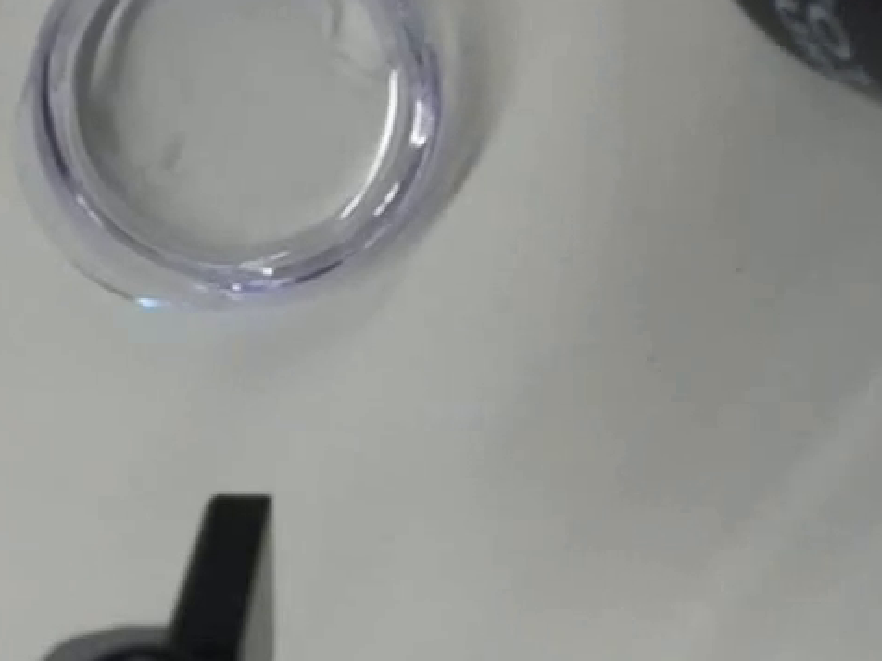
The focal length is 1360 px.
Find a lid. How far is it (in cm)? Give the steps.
Position in the image: (228, 112)
Endpoints: (23, 101), (441, 101)
Size in the image = 441 - 23 = 418 px
True size ≈ 8.0 cm
Distance = focal length × true size / size in the image = 1360 × 8.0 / 418 = 26.0 cm
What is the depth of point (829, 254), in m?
0.303
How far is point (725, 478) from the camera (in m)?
0.333
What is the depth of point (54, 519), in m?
0.305
